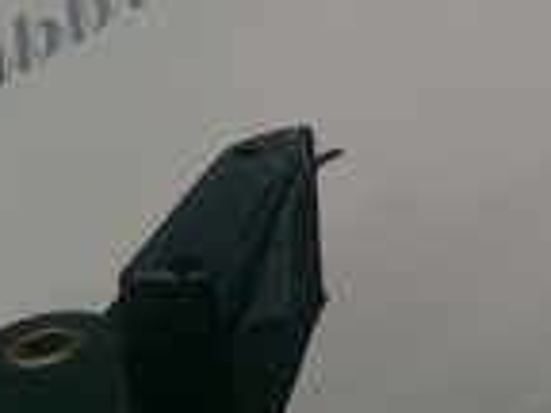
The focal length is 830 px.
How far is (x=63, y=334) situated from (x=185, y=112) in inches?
4.76

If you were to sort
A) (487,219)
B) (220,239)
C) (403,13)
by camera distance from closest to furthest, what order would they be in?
(220,239) → (487,219) → (403,13)

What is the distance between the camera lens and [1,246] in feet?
0.602

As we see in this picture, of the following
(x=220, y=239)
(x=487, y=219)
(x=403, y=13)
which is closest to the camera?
(x=220, y=239)

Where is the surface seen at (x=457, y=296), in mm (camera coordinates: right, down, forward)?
(35, 18, 159)

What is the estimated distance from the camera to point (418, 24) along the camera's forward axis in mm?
195

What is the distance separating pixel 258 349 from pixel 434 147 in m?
0.104

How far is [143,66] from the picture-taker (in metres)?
0.202

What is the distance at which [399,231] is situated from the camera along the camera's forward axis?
0.169 meters

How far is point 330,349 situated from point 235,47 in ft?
0.259

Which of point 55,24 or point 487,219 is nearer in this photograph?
point 487,219

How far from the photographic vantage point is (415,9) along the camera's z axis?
19.8cm

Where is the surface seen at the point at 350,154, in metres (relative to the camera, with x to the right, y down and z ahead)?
(0.016, -0.011, 0.180)

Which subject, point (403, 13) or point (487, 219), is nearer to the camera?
point (487, 219)

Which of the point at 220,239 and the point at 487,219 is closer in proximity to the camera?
the point at 220,239

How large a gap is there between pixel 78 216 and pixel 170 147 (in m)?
0.023

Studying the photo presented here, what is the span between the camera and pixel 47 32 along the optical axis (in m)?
0.212

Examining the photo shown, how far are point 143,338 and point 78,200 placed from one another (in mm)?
115

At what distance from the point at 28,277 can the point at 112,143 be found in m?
0.033

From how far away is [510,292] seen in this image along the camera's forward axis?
0.158 metres

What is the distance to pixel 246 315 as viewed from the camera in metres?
0.079

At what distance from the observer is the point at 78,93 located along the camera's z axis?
201 mm

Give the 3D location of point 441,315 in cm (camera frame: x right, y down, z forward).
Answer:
(3.2, 2.1, 15.8)
